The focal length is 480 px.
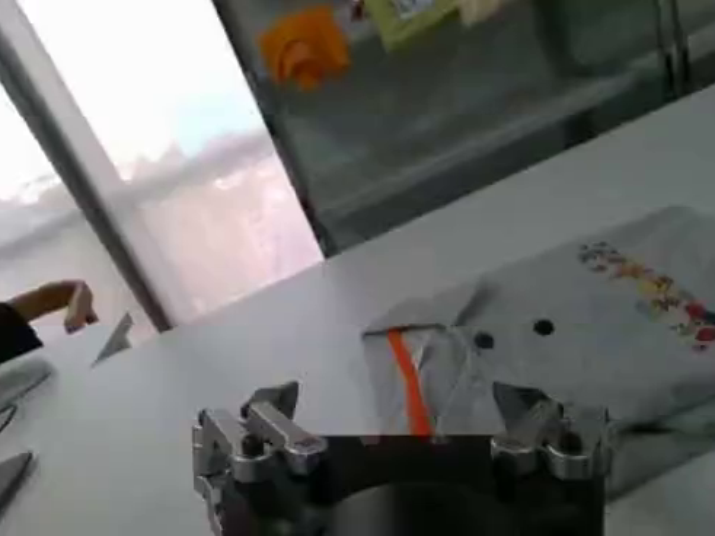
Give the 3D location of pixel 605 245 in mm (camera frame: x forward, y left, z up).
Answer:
(418, -218, 20)

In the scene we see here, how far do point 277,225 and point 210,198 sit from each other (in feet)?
0.831

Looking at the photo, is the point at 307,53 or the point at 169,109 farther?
the point at 169,109

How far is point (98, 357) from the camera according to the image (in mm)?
691

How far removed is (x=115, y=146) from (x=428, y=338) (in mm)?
1599

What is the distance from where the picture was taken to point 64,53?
5.053ft

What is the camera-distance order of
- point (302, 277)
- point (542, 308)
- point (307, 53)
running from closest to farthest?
point (542, 308)
point (302, 277)
point (307, 53)

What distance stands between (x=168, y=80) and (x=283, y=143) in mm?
470

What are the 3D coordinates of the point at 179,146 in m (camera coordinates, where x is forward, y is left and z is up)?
(1.662, 0.611, 0.417)

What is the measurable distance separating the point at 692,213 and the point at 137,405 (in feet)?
1.853

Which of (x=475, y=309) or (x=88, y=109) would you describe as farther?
(x=88, y=109)

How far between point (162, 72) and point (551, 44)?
1.257 meters

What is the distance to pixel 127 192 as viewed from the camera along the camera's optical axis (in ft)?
5.577

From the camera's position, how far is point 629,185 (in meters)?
0.514

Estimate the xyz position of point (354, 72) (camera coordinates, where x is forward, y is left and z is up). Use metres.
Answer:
(1.463, 0.009, 0.594)

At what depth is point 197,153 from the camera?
167.6cm

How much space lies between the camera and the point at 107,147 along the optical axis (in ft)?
5.395

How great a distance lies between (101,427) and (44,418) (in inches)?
5.13

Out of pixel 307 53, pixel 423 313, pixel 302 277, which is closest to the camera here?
pixel 423 313

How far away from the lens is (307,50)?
3.493ft

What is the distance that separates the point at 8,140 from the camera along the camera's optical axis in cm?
160.7

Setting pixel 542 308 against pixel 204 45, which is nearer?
pixel 542 308

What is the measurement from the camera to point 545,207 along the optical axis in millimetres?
549
